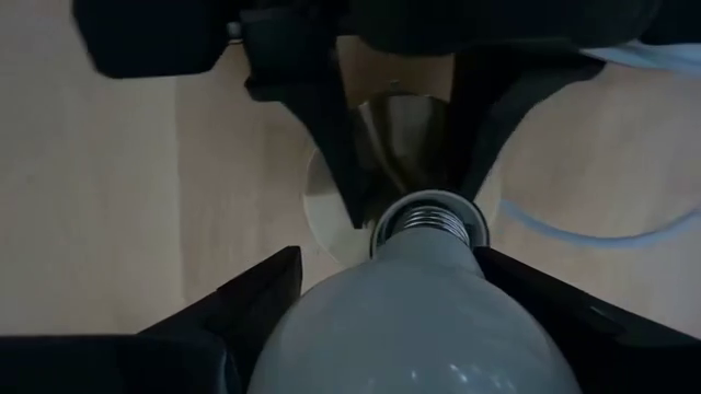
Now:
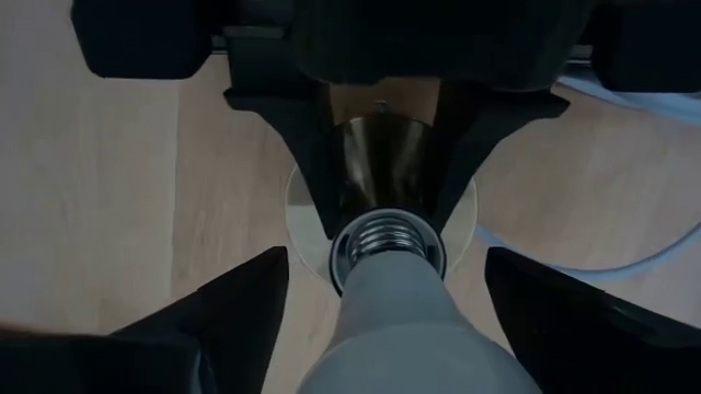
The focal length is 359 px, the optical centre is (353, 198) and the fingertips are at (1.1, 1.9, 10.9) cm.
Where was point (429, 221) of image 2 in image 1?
[468, 198]
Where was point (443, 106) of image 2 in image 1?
[461, 80]
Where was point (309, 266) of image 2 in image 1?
[334, 258]
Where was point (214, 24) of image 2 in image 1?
[228, 13]
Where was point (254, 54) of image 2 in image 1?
[272, 39]
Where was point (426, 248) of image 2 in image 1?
[466, 229]
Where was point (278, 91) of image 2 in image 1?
[298, 77]
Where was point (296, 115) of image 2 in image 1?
[321, 100]
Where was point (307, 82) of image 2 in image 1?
[330, 65]
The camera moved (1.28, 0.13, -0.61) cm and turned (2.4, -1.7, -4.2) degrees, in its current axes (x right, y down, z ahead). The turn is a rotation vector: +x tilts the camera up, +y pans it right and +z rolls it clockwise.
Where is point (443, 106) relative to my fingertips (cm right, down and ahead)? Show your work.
Match in image 1: (461, 80)
Lens distortion: small
Without the rotation = (461, 80) rotated by (-2.4, 1.7, 4.2) degrees = (479, 104)
Parallax in x = 479 - 443 = 36 px
Pixels from centre = 479 - 353 = 126 px
Depth = (focal length * move right - pixels from centre * move ahead) / parallax = (359 * 1.28 - 126 * (-0.61)) / 36 = (459.52 - (-76.86)) / 36 = 536.38 / 36 = 14.9 cm
Right of the camera = (x - centre x) * depth / focal length = (443 - 353) * 14.9 / 359 = 3.7 cm
Down from the camera = (y - centre y) * depth / focal length = (106 - 198) * 14.9 / 359 = -3.8 cm
From the fingertips = (right, down, depth) - fingertips = (3.7, -3.8, 14.9) - (1.1, 1.9, 10.9) = (2.6, -5.7, 4.0) cm
Is that point where the fingertips would close? no
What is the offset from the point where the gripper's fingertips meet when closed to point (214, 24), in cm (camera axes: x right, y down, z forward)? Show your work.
Match in image 1: (228, 13)
Lens distortion: small
Without the rotation = (228, 13) rotated by (-2.4, 1.7, 4.2) degrees = (255, 25)
Parallax in x = 255 - 214 = 41 px
Pixels from centre = 255 - 353 = -98 px
Depth = (focal length * move right - pixels from centre * move ahead) / parallax = (359 * 1.28 - (-98) * (-0.61)) / 41 = (459.52 - 59.78) / 41 = 399.74 / 41 = 9.7 cm
Right of the camera = (x - centre x) * depth / focal length = (214 - 353) * 9.7 / 359 = -3.8 cm
Down from the camera = (y - centre y) * depth / focal length = (24 - 198) * 9.7 / 359 = -4.7 cm
From the fingertips = (right, down, depth) - fingertips = (-3.8, -4.7, 9.7) - (1.1, 1.9, 10.9) = (-4.9, -6.6, -1.2) cm
Is that point where the fingertips would close? no
